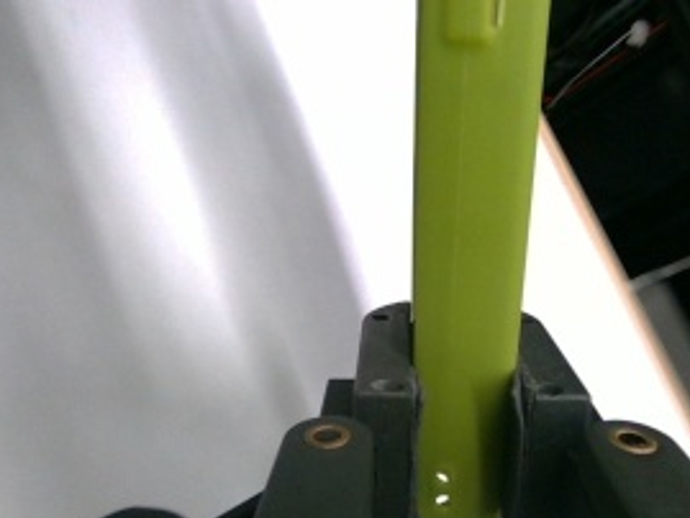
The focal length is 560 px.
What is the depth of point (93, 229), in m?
0.14
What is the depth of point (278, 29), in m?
0.23
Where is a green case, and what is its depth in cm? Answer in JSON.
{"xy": [480, 34], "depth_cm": 6.8}
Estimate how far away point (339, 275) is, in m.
0.20
